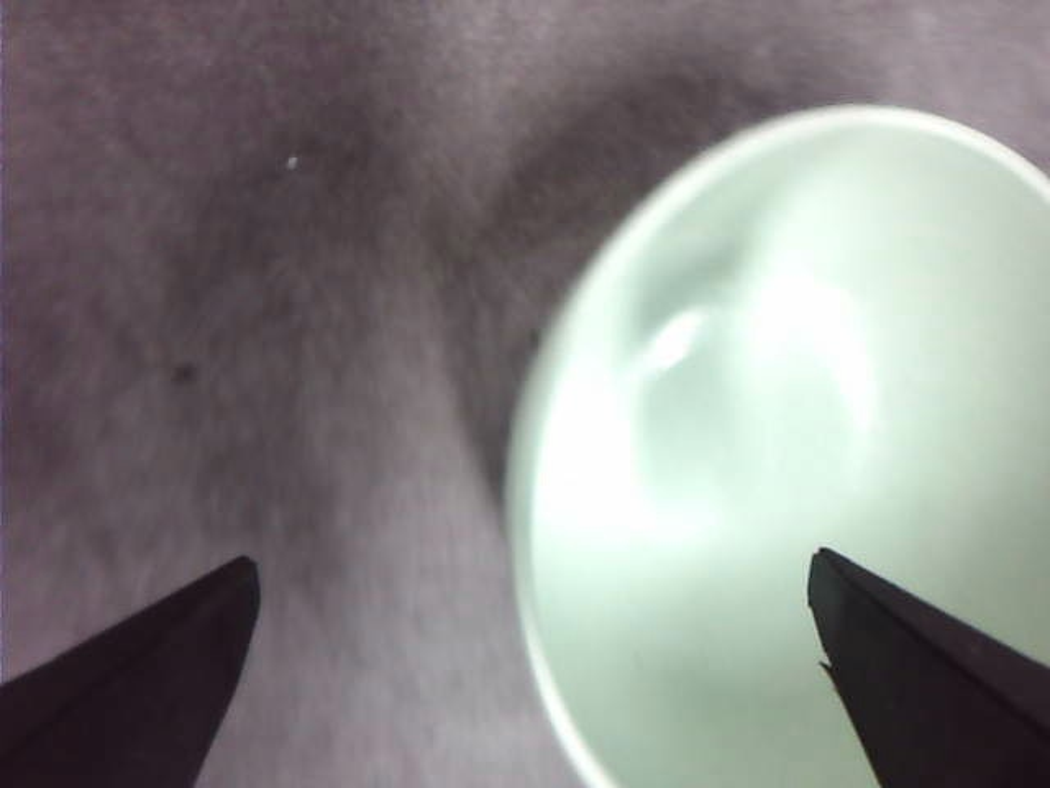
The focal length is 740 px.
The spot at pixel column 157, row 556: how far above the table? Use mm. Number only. 0
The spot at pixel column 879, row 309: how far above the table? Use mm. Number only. 16
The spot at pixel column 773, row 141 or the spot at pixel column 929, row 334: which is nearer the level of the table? spot at pixel column 929, row 334
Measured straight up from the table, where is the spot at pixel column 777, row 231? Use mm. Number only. 21
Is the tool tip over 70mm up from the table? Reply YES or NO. NO
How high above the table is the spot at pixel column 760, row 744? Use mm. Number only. 19
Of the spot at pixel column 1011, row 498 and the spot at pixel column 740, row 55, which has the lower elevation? spot at pixel column 740, row 55
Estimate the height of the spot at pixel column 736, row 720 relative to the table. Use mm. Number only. 15
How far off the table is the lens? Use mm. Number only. 164
